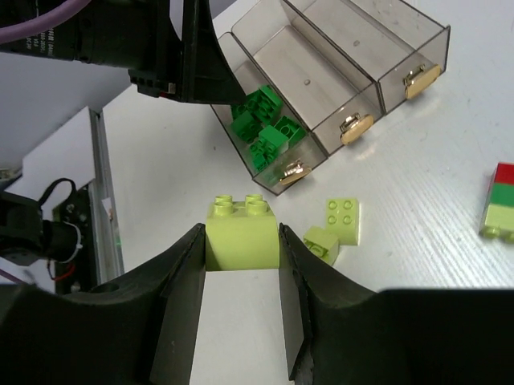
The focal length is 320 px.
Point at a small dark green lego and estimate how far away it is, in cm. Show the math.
Location: (245, 126)
Edges: (238, 135), (255, 118)
Span in pixels = √((255 - 238)² + (135 - 118)²) = 24 px
Actual span ≈ 3.1 cm
Distance = focal length · actual span / span in pixels = 320 · 3.1 / 24 = 41.3 cm
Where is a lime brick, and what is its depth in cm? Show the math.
Location: (242, 228)
Edges: (206, 233), (277, 231)
Span in pixels = √((277 - 206)² + (233 - 231)²) = 71 px
Actual span ≈ 3.1 cm
Distance = focal length · actual span / span in pixels = 320 · 3.1 / 71 = 14.0 cm
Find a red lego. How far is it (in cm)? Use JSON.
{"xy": [500, 176], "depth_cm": 26.5}
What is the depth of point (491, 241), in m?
0.28
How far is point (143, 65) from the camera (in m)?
0.27
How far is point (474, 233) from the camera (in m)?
0.29
